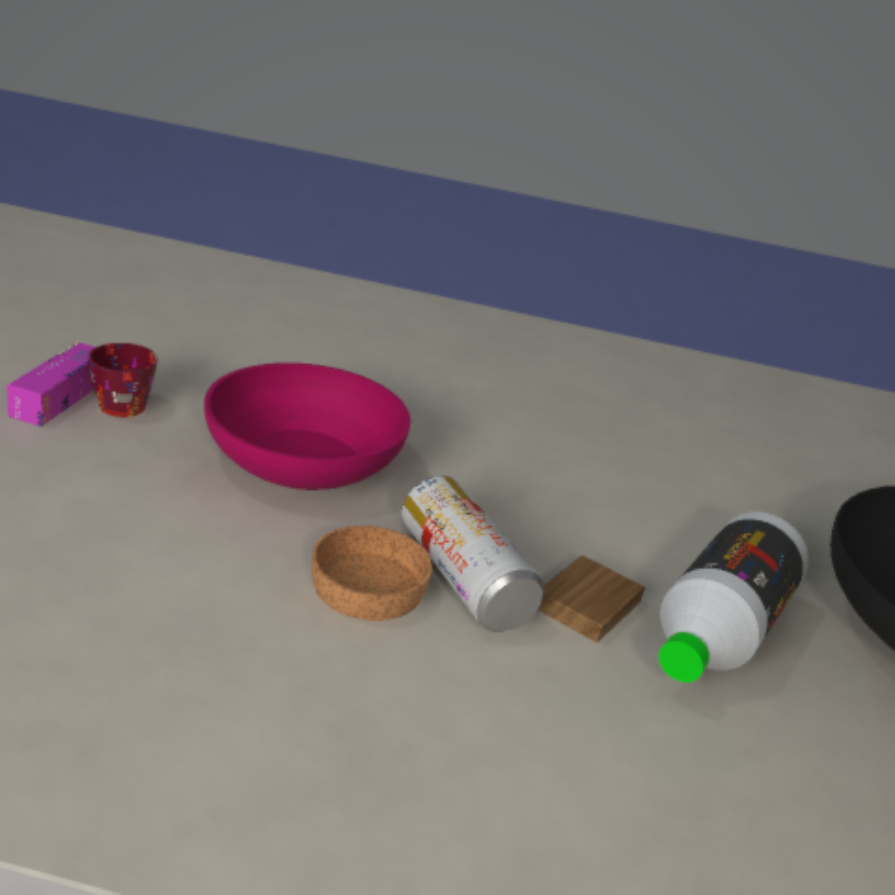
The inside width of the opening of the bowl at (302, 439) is 16.4cm.
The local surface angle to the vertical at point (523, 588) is 2 deg.
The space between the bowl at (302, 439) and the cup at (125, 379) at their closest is 6.0cm.
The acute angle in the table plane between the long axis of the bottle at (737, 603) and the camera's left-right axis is 58 deg.
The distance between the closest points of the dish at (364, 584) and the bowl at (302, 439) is 5.4cm.
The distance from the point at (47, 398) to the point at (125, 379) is 6.6cm.
